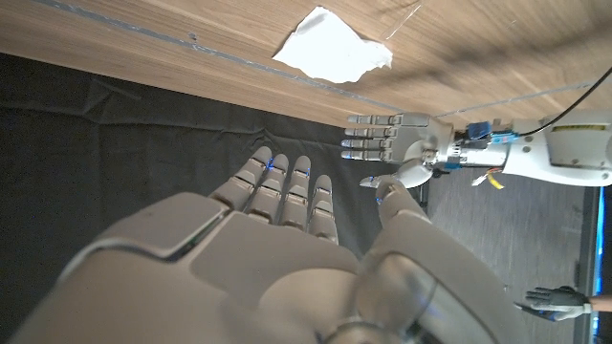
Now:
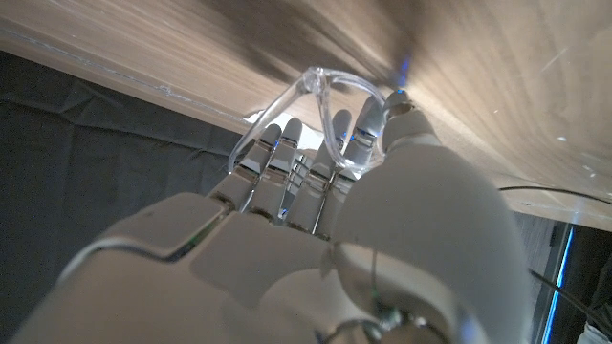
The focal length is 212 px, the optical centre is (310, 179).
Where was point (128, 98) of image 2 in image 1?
[144, 89]
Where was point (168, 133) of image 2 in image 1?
[188, 118]
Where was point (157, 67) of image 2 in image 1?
out of view
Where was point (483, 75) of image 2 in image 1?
out of view
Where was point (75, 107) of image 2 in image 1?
[95, 106]
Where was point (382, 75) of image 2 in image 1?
out of view
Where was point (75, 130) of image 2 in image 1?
[99, 129]
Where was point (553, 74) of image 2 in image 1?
out of view
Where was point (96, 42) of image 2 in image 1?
out of view
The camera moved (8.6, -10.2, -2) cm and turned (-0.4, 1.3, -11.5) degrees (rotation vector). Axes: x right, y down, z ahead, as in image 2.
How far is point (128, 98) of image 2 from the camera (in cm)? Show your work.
Same point in image 1: (144, 89)
Lens distortion: small, but non-square pixels can throw off triangulation
Estimated depth ≈ 54.3 cm
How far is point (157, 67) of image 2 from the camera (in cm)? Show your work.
Same point in image 1: out of view, so can't triangulate
Estimated depth ≈ 24.1 cm
